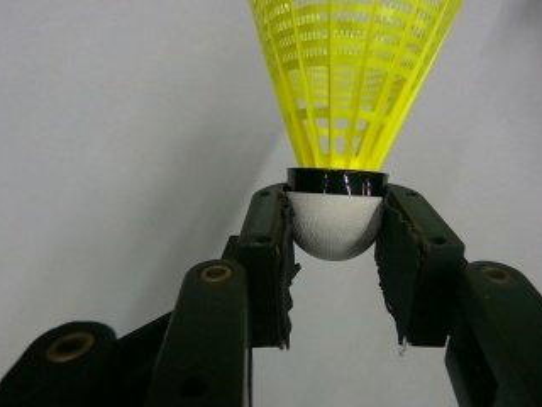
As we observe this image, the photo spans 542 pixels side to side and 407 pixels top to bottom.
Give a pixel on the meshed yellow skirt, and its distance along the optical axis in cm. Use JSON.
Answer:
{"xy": [356, 72], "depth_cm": 8.4}

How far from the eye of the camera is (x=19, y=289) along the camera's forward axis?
20.9cm

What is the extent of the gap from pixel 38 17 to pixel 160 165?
0.421ft

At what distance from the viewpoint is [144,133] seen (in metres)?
0.228

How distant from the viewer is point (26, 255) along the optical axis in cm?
21.3

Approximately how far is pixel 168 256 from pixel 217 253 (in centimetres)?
2.7

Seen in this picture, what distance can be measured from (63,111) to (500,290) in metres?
0.247

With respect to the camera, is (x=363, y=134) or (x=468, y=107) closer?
(x=363, y=134)

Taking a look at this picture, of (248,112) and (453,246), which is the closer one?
(453,246)

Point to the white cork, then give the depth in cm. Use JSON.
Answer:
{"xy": [336, 224], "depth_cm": 9.4}

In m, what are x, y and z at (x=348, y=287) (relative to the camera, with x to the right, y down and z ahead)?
(0.044, 0.048, 0.207)

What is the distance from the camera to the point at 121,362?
0.211 feet

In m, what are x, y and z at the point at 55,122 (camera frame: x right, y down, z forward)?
(-0.129, -0.048, 0.230)

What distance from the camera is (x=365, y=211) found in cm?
9.3

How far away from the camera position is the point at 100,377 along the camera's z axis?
0.055 m

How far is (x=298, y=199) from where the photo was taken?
0.314ft

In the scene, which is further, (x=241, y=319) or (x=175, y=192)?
(x=175, y=192)

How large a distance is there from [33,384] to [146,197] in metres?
0.173

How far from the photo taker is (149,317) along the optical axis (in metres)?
0.205
